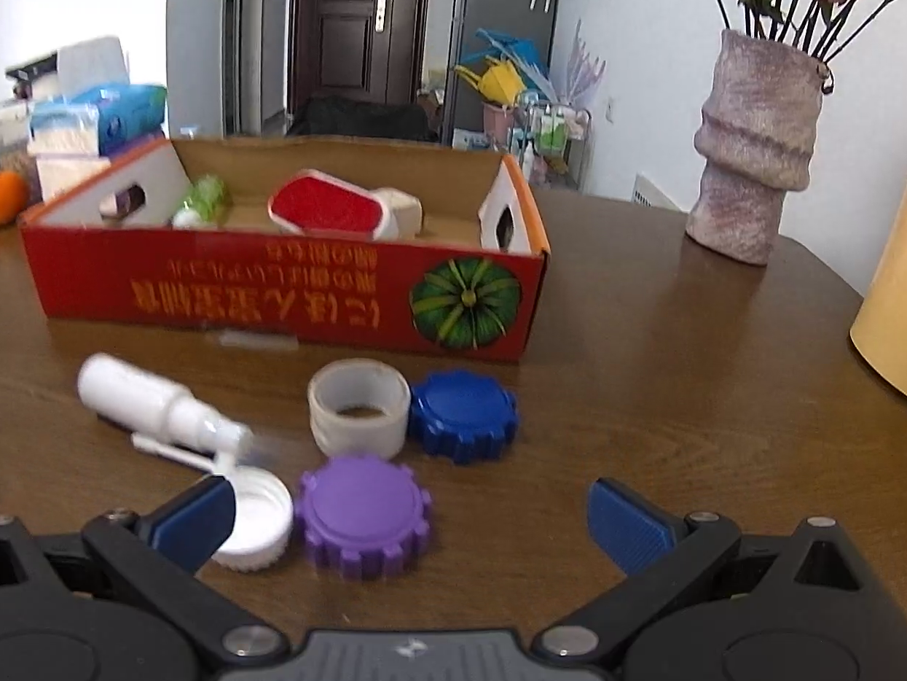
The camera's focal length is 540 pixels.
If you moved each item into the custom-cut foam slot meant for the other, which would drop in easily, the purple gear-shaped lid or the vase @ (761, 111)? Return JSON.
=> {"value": "the purple gear-shaped lid"}
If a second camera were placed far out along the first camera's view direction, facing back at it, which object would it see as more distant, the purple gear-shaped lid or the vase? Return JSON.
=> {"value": "the purple gear-shaped lid"}
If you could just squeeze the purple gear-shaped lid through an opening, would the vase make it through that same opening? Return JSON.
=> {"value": "no"}
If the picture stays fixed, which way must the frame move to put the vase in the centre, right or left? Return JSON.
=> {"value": "right"}
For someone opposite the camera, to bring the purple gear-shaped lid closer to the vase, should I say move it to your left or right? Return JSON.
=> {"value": "left"}
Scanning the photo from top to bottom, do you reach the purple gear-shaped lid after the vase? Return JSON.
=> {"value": "yes"}
